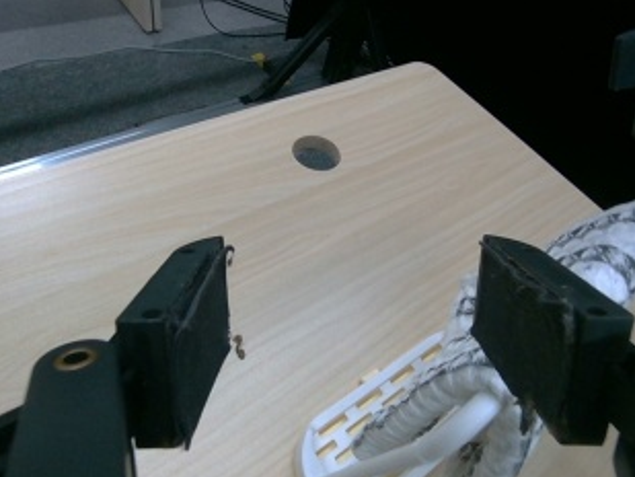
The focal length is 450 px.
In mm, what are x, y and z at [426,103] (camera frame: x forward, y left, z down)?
(540, -133, -164)

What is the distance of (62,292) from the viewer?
313 millimetres

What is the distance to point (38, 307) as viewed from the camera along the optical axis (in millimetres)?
304

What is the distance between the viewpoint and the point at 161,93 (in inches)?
54.60

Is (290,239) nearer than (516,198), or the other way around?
(290,239)

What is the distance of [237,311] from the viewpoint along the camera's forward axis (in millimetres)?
333

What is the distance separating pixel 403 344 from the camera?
0.346m

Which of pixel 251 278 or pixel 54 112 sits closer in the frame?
pixel 251 278

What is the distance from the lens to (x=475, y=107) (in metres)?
0.558

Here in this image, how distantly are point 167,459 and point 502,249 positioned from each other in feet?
0.833

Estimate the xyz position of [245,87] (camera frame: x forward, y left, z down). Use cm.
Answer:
(149.4, 24.1, -50.8)

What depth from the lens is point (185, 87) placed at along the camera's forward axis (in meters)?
1.427

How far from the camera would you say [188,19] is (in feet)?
5.399

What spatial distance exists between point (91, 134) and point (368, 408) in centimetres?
121.2

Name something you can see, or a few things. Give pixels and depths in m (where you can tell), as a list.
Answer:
- cloth (605, 258): 0.164 m
- basket (366, 410)

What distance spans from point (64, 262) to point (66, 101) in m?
1.168

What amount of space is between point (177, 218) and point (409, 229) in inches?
8.17
